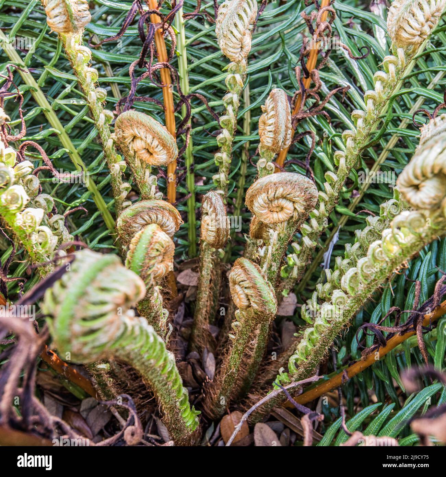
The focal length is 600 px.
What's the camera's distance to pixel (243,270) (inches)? approx. 10.9 inches
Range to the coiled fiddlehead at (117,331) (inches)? approx. 8.5 inches
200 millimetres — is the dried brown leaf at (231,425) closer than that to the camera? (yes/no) no
